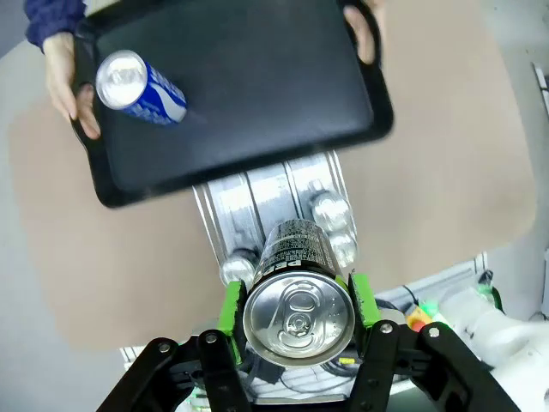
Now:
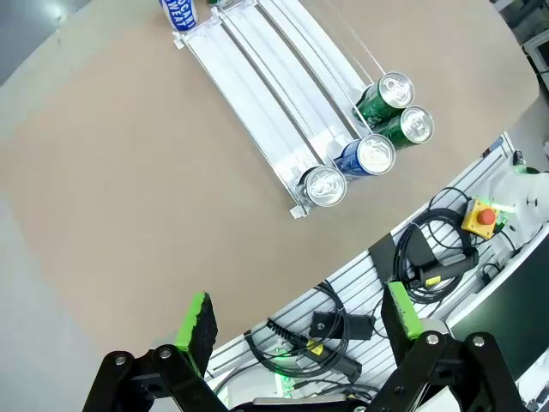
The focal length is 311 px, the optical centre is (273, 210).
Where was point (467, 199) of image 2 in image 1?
[414, 301]
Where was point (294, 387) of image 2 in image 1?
[196, 395]
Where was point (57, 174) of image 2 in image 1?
[53, 161]
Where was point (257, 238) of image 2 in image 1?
[190, 277]
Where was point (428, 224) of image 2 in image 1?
hidden
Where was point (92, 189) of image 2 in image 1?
[75, 185]
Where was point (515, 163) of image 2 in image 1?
[480, 281]
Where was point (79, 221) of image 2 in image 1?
[60, 206]
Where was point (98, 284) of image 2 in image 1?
[62, 261]
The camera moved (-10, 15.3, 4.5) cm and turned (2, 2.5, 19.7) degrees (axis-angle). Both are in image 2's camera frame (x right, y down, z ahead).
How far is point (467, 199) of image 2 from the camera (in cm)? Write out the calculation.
In image 1: (414, 301)
Lens distortion: too large to triangulate
Estimated depth: about 68.1 cm
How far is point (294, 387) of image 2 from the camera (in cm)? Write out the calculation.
In image 1: (196, 395)
Lens distortion: too large to triangulate
Estimated depth: about 63.6 cm
